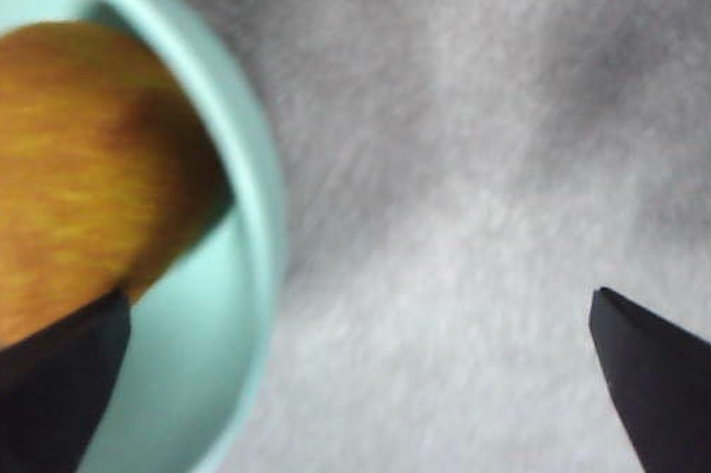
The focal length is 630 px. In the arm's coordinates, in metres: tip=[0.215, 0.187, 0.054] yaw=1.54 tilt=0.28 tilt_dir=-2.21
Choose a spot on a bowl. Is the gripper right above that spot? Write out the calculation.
Bowl: at (259, 232)
Where the gripper would land: (390, 256)
Error right in the picture ≈ -0.011 m
Error up in the picture ≈ 0.024 m
Picture right, in the arm's axes = (cos(yaw), sin(yaw)) = (cos(1.54), sin(1.54)) = (0.031, 1.000)
Picture up, in the arm's axes = (-sin(yaw), cos(yaw)) = (-1.000, 0.031)
Move = error right · picture right + error up · picture up = -0.011 · (0.031, 1.000) + 0.024 · (-1.000, 0.031) = (-0.024, -0.010) m
Goal = tip + move = (0.215, 0.187) + (-0.024, -0.010) = (0.191, 0.177) m
Distance to move = √((-0.024)² + (-0.010)²) = 0.026 m
Lined up (within 0.02 m)? 0.026 ≥ 0.02, so no
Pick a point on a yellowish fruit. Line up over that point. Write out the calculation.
Yellowish fruit: at (48, 175)
Where the gripper would land: (390, 256)
Error right in the picture ≈ -0.051 m
Error up in the picture ≈ 0.028 m
Picture right, in the arm's axes = (cos(yaw), sin(yaw)) = (cos(1.54), sin(1.54)) = (0.031, 1.000)
Picture up, in the arm's axes = (-sin(yaw), cos(yaw)) = (-1.000, 0.031)
Move = error right · picture right + error up · picture up = -0.051 · (0.031, 1.000) + 0.028 · (-1.000, 0.031) = (-0.030, -0.050) m
Goal = tip + move = (0.215, 0.187) + (-0.030, -0.050) = (0.185, 0.137) m
Distance to move = √((-0.030)² + (-0.050)²) = 0.058 m
Lined up before moving (within 0.02 m)? 0.058 ≥ 0.02, so no
